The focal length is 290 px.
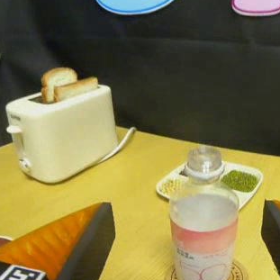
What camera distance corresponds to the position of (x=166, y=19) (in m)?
0.616

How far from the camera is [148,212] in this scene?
0.421 meters

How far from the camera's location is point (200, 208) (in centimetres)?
20.9

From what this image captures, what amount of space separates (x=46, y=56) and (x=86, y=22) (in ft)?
0.728

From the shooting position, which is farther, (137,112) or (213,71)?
(137,112)

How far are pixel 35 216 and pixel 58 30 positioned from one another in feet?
2.123

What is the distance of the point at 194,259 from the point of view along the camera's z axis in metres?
0.232

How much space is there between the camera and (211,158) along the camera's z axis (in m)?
0.212

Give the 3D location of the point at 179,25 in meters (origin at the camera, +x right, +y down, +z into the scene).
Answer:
(0.083, -0.289, 0.604)

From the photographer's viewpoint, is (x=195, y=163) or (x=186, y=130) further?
(x=186, y=130)

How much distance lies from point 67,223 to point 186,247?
5.04 inches

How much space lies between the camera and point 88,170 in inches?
23.12

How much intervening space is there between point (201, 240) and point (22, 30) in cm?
98.3

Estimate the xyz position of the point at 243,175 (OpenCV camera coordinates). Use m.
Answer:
(0.181, 0.077, 0.504)

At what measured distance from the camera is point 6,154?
2.250 ft

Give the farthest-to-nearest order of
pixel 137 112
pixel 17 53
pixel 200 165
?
1. pixel 17 53
2. pixel 137 112
3. pixel 200 165

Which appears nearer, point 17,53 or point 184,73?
point 184,73

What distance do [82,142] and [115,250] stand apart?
0.914ft

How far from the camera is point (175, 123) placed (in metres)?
0.717

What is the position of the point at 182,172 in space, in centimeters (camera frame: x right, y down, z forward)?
(7.5, 6.9, 53.7)

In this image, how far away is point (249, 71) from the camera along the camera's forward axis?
1.845 ft

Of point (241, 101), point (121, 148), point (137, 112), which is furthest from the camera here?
point (137, 112)

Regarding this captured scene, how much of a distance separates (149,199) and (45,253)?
0.360 meters
